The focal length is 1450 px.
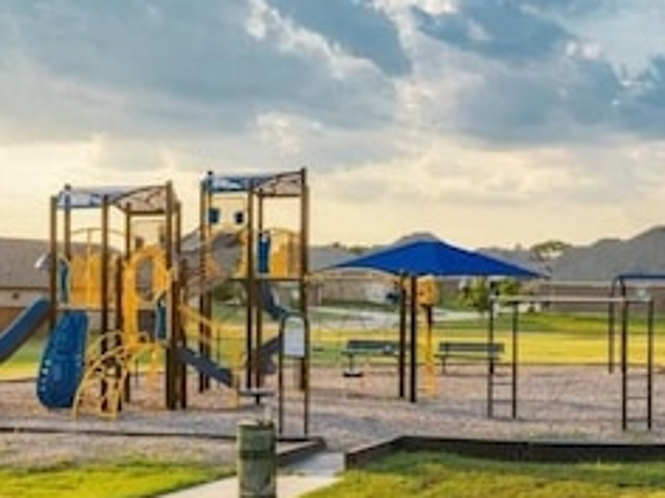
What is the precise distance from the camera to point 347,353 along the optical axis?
25.2 metres

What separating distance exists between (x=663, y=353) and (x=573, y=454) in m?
25.3

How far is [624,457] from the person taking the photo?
49.6 feet

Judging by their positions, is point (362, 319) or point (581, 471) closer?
point (581, 471)

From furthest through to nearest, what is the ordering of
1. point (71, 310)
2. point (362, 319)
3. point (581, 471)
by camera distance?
point (362, 319) → point (71, 310) → point (581, 471)

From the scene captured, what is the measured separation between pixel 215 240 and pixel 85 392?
11.8 feet

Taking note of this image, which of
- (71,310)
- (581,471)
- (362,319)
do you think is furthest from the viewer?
(362,319)

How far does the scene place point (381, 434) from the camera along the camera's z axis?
664 inches

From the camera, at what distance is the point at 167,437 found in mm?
17105

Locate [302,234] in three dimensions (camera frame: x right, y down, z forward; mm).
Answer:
(-445, -214, 22880)

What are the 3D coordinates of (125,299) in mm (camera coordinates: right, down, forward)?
(-2966, 743, 21400)

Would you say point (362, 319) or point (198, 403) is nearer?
point (198, 403)

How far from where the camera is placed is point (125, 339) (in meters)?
21.1

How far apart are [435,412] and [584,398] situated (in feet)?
11.1

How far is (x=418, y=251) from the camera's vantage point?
2418 centimetres

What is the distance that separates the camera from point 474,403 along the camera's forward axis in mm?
21767

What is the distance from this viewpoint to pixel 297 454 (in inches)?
598

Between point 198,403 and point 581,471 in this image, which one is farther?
point 198,403

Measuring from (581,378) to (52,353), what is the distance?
36.1 feet

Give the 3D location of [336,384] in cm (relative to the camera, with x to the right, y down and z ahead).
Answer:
(9, 254, 2727)

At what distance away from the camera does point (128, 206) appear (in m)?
23.0

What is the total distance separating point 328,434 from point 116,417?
3.83 m

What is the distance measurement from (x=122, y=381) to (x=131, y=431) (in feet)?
10.7
